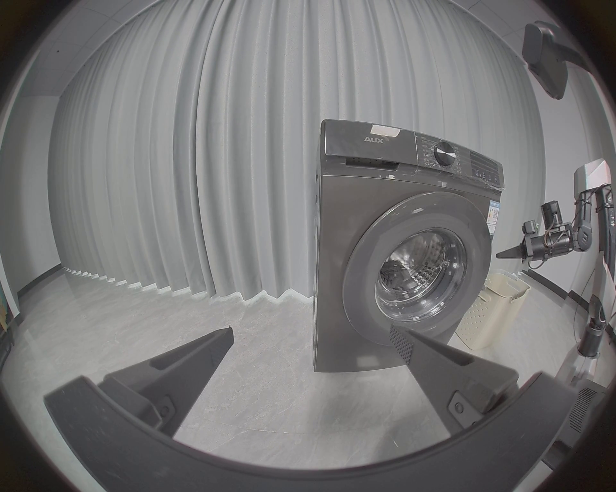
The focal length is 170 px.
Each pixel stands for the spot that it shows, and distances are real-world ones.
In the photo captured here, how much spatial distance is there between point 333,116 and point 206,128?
2.228 ft

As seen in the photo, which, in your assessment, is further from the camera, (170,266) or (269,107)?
(170,266)

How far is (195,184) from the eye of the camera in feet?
2.554

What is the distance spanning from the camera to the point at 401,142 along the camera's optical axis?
30.3cm

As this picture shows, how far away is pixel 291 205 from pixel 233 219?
32.5cm

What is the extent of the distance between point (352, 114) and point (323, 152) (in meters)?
0.653

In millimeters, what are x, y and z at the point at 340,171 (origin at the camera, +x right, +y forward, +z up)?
(72, 334, 159)

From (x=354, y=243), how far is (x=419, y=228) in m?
0.174

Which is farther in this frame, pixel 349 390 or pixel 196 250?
pixel 196 250

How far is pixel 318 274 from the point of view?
423mm

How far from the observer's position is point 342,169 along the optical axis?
33.3cm

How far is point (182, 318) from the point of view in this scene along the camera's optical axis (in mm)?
818

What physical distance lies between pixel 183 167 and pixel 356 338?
1175 mm

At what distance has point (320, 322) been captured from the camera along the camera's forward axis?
47.3 cm

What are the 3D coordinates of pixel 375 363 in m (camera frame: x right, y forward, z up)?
(0.272, 0.550, -0.467)

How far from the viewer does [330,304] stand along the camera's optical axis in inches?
17.69

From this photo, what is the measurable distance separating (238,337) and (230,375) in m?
0.221

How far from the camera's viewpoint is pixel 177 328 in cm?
73.8

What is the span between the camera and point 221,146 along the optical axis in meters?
0.753

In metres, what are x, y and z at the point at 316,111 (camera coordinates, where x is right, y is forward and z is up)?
(0.047, 0.715, 0.696)

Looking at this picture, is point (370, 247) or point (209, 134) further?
point (209, 134)

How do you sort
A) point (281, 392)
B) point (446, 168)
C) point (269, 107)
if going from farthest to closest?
1. point (269, 107)
2. point (281, 392)
3. point (446, 168)

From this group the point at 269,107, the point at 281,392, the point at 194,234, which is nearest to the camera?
the point at 281,392
